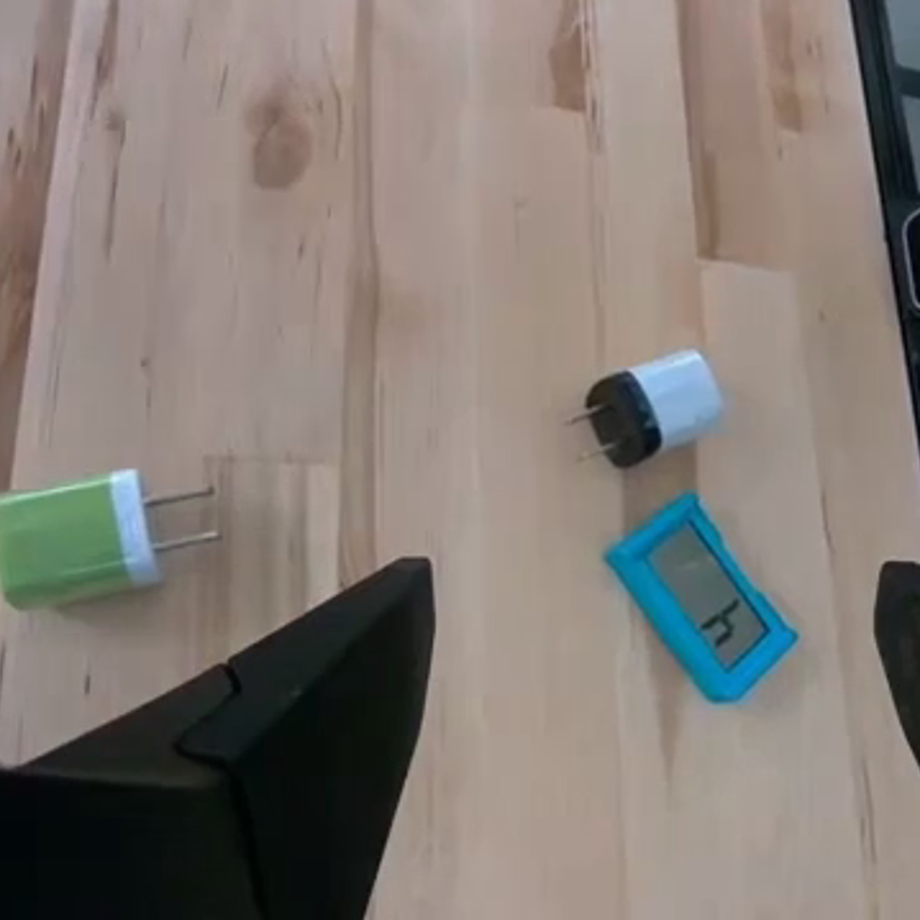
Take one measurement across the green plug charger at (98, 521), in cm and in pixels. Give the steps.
True size ≈ 3.0 cm
Endpoints: (89, 478), (113, 593)
Size in the image = √((113 - 89)² + (593 - 478)²) = 117 px
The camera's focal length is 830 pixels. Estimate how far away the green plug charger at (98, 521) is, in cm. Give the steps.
Depth = focal length · true size / size in the image = 830 · 3.0 / 117 = 21.3 cm
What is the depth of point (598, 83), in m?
0.33
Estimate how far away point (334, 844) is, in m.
0.08
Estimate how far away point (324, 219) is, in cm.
27.6
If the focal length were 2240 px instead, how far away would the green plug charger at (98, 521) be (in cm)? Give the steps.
Depth = focal length · true size / size in the image = 2240 · 3.0 / 117 = 57.4 cm
